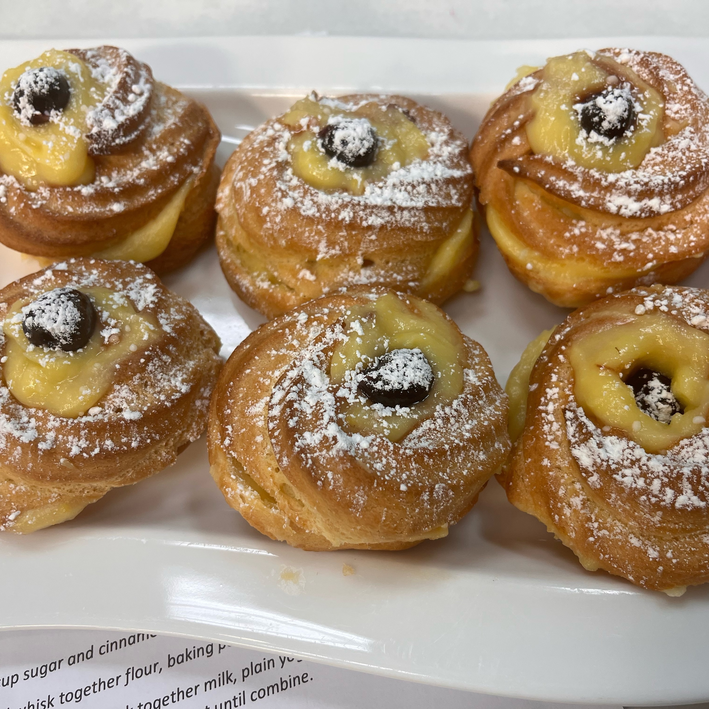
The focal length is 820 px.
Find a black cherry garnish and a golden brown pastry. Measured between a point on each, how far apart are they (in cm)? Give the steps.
Black cherry garnish: at (398, 378), depth: about 20.5 cm
Golden brown pastry: at (357, 424), depth: about 20.7 cm
Gap across the image: about 1.5 cm
Depth gap = 20.7 - 20.5 = 0.2 cm
Straight-line distance = sqrt(gap across the image^2 + depth gap^2) = sqrt(1.5^2 + 0.2^2) = 1.5 cm
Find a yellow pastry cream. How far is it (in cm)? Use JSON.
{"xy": [414, 352], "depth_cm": 21.2}
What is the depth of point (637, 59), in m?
0.254
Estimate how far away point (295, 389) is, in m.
0.212
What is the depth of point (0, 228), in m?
0.254
